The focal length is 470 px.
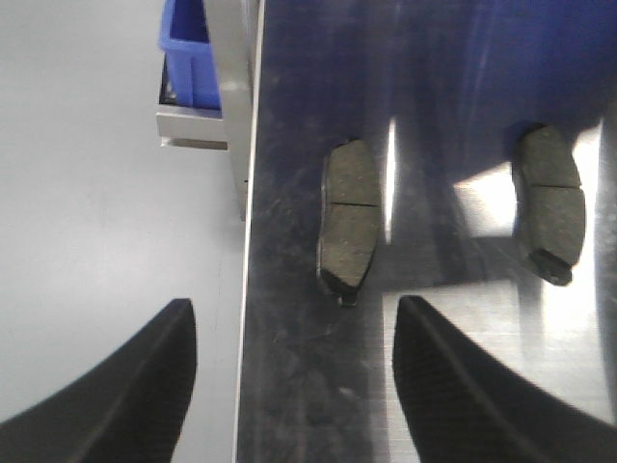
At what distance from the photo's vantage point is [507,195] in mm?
306

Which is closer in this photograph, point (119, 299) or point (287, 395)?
point (287, 395)

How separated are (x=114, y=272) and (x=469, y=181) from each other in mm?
991

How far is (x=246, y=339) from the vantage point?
264 mm

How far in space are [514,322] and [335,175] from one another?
13.5 centimetres

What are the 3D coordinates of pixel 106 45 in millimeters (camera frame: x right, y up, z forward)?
(-565, 488, 1418)

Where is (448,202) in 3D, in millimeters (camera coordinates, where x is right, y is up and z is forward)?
(97, 5, 303)

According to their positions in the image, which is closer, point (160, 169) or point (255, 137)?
point (255, 137)

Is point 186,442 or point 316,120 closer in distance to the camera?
point 316,120

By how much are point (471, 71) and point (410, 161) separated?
0.09 meters

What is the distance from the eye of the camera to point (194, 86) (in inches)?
32.65

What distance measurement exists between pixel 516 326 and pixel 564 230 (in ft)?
0.22

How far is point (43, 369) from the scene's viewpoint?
3.348 feet

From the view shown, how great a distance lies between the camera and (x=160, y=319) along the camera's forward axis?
105 mm

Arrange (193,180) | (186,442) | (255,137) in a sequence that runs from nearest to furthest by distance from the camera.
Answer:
(255,137)
(186,442)
(193,180)

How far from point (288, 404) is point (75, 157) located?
1183 mm

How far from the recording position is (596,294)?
27.9 centimetres

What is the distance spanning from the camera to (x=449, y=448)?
86 millimetres

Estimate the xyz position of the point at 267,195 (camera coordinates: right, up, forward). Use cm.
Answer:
(-1.9, 1.0, 30.3)

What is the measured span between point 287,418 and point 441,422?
17.6cm

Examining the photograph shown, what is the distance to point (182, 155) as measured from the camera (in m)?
1.26

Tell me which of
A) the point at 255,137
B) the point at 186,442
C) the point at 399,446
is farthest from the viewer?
the point at 186,442

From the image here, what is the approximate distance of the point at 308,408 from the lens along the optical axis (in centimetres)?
25.0
